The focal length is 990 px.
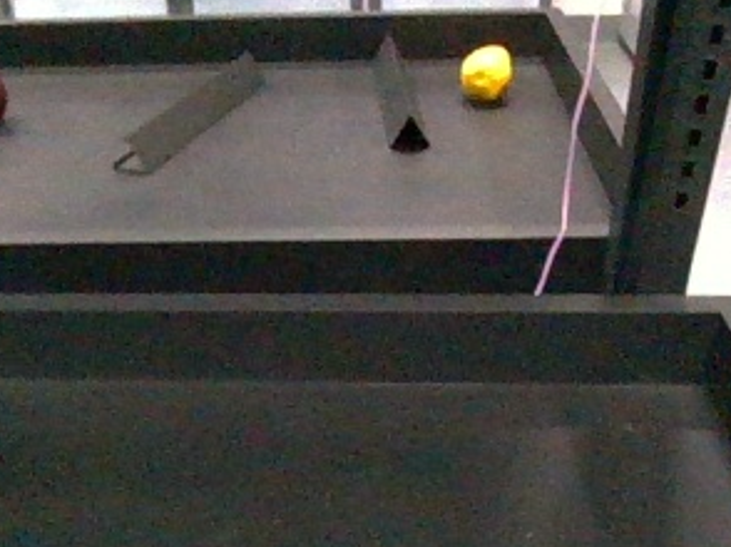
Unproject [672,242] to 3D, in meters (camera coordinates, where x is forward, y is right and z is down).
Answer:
(0.772, 0.234, -0.022)

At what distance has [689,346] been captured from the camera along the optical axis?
0.779m

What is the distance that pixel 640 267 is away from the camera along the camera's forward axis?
0.786 metres

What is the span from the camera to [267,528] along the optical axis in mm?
661

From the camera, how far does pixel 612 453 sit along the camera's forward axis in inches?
29.06

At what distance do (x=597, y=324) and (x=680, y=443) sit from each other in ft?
0.357

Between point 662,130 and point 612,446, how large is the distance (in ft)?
0.768

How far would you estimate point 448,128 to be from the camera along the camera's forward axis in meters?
1.267

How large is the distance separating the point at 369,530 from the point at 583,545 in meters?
0.142

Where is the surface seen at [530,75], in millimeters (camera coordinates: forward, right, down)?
(1451, 234, -278)

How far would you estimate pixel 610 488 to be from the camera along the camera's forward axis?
2.299 feet

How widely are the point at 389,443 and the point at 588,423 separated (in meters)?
0.157

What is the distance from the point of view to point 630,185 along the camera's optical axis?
773mm

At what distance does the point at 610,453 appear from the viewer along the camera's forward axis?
0.738 m

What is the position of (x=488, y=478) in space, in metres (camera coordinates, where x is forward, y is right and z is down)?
(0.711, 0.089, 0.149)

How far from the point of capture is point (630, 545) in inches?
25.53
